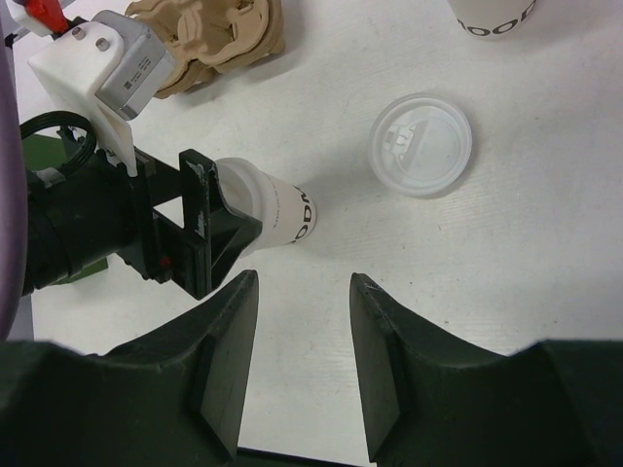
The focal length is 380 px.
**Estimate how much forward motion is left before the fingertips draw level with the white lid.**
8.5 inches

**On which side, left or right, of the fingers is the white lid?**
right

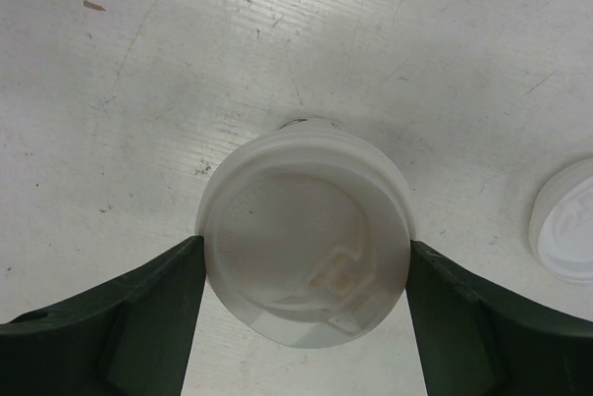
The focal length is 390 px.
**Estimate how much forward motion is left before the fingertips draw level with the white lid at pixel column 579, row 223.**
2.6 inches

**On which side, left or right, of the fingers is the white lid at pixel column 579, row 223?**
right

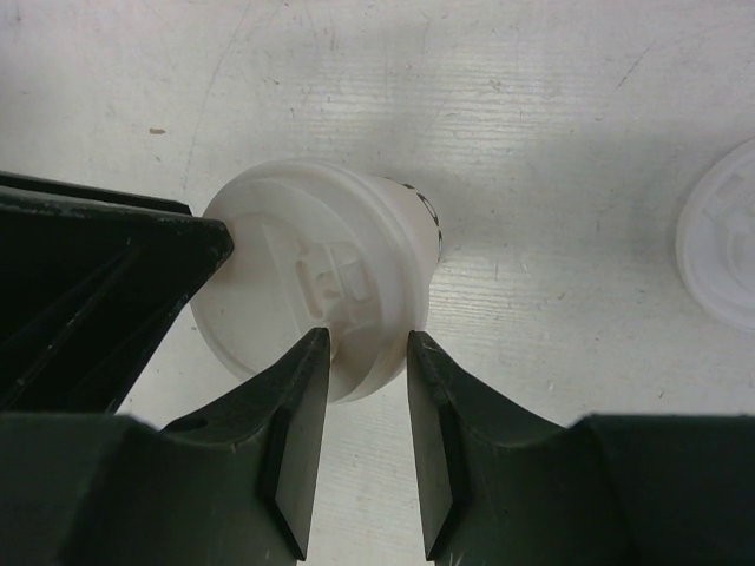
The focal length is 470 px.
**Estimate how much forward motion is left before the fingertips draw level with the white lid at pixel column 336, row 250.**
0.6 inches

